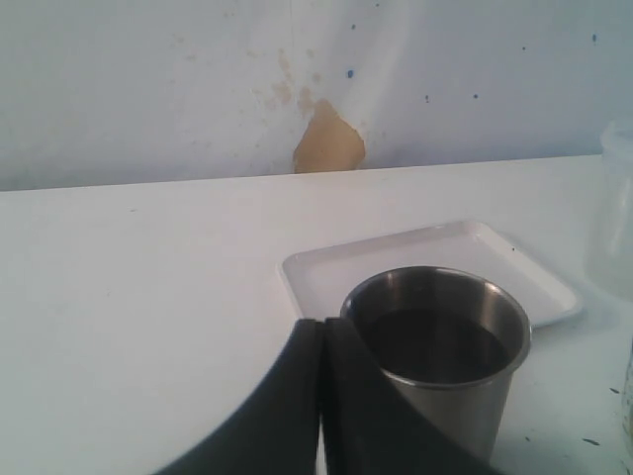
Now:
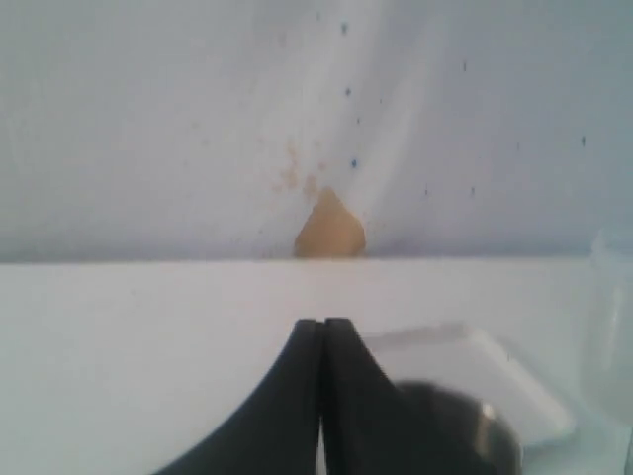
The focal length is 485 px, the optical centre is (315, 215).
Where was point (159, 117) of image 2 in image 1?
[138, 34]
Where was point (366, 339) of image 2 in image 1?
[371, 243]
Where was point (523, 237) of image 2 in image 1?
[527, 134]
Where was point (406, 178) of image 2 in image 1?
[404, 81]
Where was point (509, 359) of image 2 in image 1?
[514, 250]
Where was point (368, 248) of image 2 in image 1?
[368, 158]
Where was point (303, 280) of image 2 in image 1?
[304, 194]
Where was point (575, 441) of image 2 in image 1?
[580, 319]
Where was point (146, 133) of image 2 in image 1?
[127, 53]
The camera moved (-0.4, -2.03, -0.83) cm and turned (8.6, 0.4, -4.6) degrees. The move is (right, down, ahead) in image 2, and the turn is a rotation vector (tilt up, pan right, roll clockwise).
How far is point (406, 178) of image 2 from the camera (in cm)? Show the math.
Same point in image 1: (404, 81)
Lens distortion: small
Without the rotation = (404, 81) rotated by (-8.6, -0.4, 4.6) degrees = (405, 164)
Shift in y = 164 - 178 = -14 px
Pixels from centre = 164 - 215 = -51 px
Depth = (focal length × move down - pixels from centre × move ahead) / shift = (485 × (-2.03) - (-51) × (-0.83)) / (-14) = (-984.55 - 42.33) / (-14) = -1026.88 / (-14) = 73.3 cm
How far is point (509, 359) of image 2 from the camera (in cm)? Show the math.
Same point in image 1: (514, 250)
Lens distortion: small
Without the rotation = (514, 250) rotated by (-8.6, -0.4, 4.6) degrees = (508, 341)
Shift in y = 341 - 359 = -18 px
Pixels from centre = 341 - 215 = 126 px
Depth = (focal length × move down - pixels from centre × move ahead) / shift = (485 × (-2.03) - 126 × (-0.83)) / (-18) = (-984.55 - (-104.58)) / (-18) = -879.97 / (-18) = 48.9 cm
